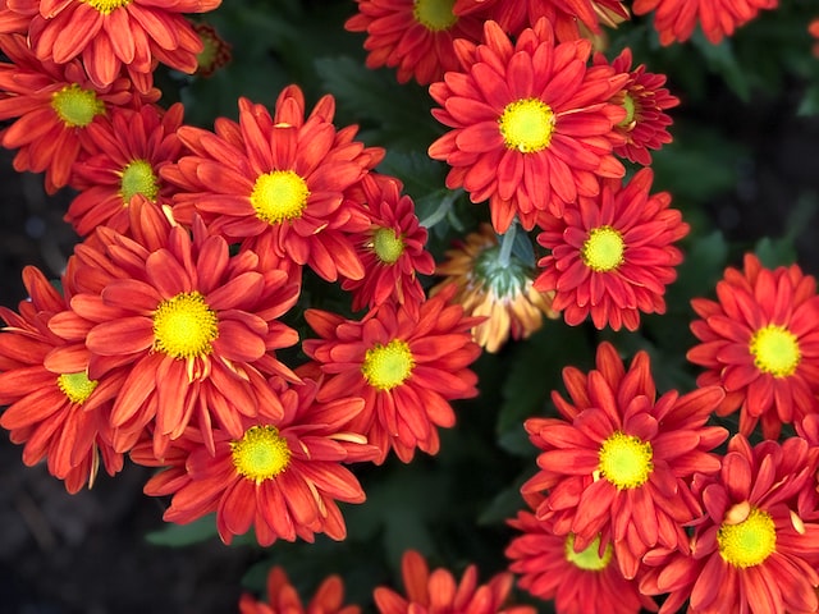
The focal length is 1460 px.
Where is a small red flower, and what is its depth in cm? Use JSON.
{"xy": [526, 124], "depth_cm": 33.3}
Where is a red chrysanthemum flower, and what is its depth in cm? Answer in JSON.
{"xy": [177, 326], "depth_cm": 31.5}
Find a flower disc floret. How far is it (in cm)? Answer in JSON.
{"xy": [184, 326], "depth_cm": 31.5}
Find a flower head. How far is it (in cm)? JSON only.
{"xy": [623, 458], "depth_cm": 34.3}
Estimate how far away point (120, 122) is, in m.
0.346
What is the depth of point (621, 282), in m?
0.345
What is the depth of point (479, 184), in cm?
32.9
